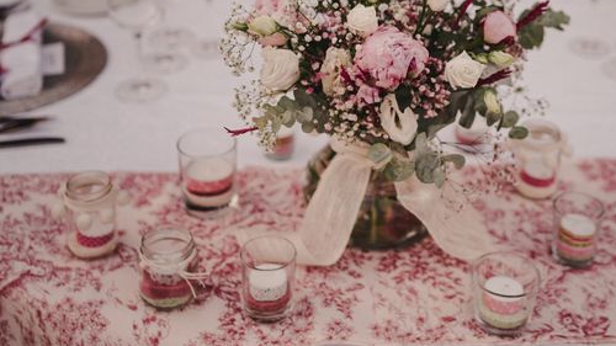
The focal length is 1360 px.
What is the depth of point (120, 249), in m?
1.47
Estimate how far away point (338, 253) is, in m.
1.43
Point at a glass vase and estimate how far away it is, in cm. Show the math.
Pixel: (372, 211)
Opposite edges: (309, 161), (414, 241)
Size in the image = sqrt((414 - 309)^2 + (241 - 161)^2) = 132 px
True size ≈ 14.2 cm
Distance = focal length * true size / size in the image = 1360 * 14.2 / 132 = 146.3 cm
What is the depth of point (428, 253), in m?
1.48
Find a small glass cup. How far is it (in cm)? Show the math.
Pixel: (207, 170)
Opposite edges: (206, 127), (208, 216)
Size in the image = sqrt((208 - 206)^2 + (216 - 127)^2) = 89 px
True size ≈ 9.9 cm
Distance = focal length * true size / size in the image = 1360 * 9.9 / 89 = 151.3 cm
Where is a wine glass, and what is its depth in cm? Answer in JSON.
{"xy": [134, 21], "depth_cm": 176.2}
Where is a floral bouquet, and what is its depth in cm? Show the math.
Pixel: (382, 52)
Opposite edges: (237, 5), (518, 99)
Size in the image = sqrt((518 - 237)^2 + (99 - 5)^2) = 296 px
True size ≈ 29.4 cm
Distance = focal length * true size / size in the image = 1360 * 29.4 / 296 = 135.1 cm
